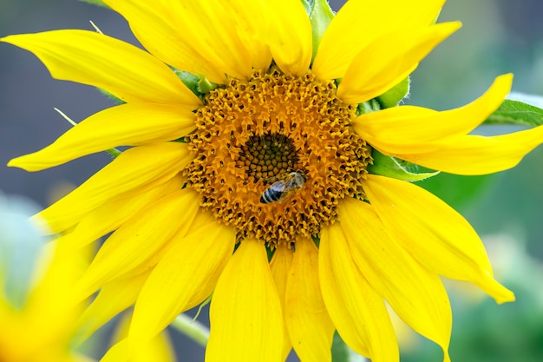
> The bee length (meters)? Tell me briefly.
0.014 m.
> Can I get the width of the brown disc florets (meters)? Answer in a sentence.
I'd estimate 0.052 m.
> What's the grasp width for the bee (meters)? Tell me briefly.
0.006 m wide.
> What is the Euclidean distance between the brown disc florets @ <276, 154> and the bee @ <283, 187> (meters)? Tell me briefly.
Around 0.015 m, point to point.
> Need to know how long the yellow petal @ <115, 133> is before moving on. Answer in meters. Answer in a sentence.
It's 0.051 m long.
